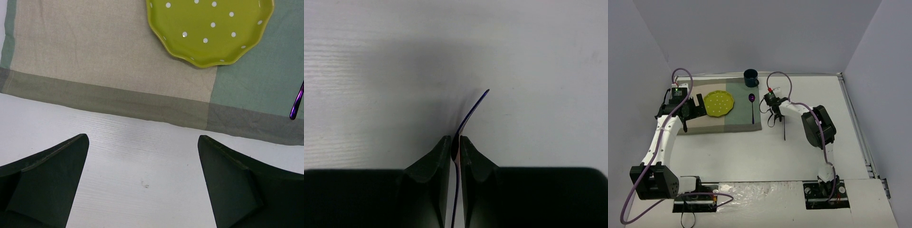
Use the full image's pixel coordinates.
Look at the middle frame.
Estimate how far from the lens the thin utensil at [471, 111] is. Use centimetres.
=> approximately 15.3 cm
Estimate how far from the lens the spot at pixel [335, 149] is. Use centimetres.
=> approximately 12.2 cm
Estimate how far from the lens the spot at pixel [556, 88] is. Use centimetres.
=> approximately 18.2 cm
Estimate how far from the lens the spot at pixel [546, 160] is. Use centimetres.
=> approximately 19.8 cm
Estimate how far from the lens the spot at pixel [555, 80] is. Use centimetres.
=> approximately 18.0 cm
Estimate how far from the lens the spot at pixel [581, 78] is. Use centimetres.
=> approximately 19.3 cm
